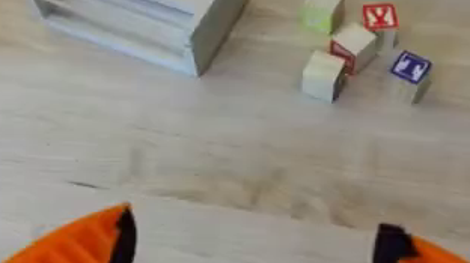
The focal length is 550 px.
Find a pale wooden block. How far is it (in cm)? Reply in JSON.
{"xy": [324, 71], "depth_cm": 48.2}
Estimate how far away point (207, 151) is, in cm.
48.8
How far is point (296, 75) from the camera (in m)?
0.520
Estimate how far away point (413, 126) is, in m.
0.487
